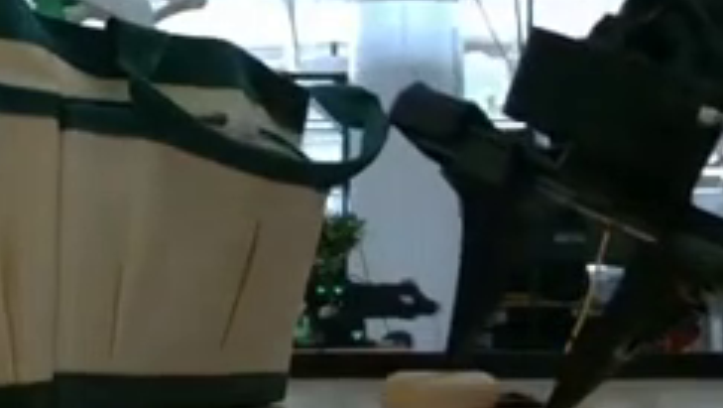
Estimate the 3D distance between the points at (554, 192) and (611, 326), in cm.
6.1
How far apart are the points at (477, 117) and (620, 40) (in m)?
0.063
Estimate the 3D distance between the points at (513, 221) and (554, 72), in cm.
9.3
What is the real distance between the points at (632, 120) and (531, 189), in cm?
8.8
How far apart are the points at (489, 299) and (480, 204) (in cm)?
4.3
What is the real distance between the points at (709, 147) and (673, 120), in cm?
1.9
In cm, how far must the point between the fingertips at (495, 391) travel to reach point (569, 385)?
3.1
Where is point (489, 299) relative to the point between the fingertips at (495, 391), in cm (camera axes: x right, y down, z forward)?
0.1, -3.4, 2.0
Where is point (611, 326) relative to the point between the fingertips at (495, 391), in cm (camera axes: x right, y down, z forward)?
3.7, -2.8, -2.5
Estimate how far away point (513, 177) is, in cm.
38.4
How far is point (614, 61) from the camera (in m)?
0.299
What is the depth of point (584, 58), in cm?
30.5
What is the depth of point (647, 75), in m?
0.297
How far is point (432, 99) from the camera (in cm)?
38.7
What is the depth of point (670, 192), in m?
0.353
